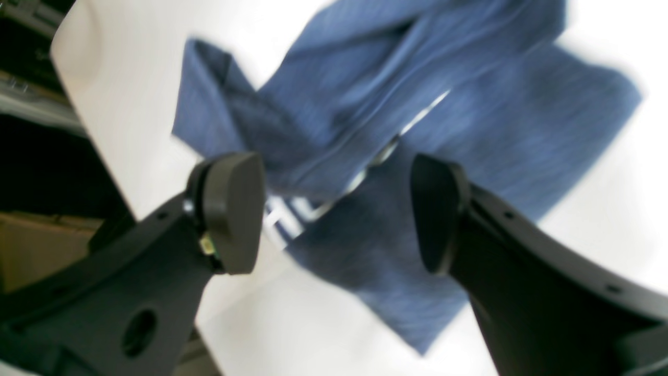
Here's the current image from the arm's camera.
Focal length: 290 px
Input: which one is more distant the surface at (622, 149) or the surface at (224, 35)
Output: the surface at (224, 35)
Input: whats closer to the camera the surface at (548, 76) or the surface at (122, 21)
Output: the surface at (548, 76)
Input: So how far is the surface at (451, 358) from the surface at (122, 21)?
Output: 0.521 meters
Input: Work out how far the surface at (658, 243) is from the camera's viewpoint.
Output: 0.151 meters
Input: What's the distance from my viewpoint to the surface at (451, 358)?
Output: 0.176 meters
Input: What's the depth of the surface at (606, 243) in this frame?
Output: 0.159 meters
